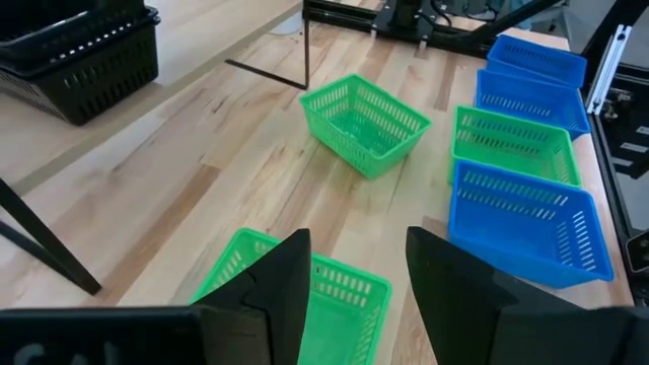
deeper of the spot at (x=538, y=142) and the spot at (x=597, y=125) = the spot at (x=597, y=125)
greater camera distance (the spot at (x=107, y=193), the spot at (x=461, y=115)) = the spot at (x=461, y=115)
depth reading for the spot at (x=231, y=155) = 45.6 centimeters
